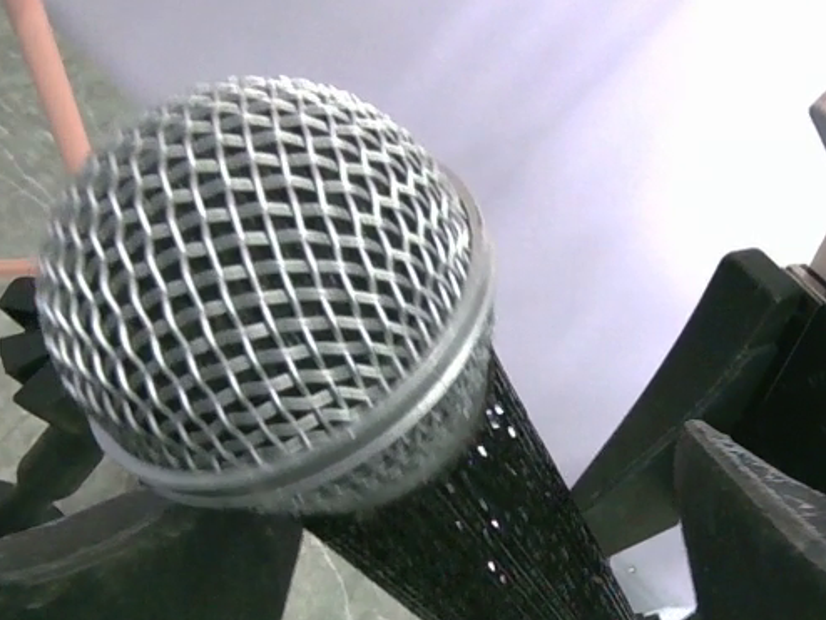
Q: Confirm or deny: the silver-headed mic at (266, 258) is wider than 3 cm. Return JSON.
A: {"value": true}
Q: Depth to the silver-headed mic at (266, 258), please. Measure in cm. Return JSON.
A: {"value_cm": 6.9}
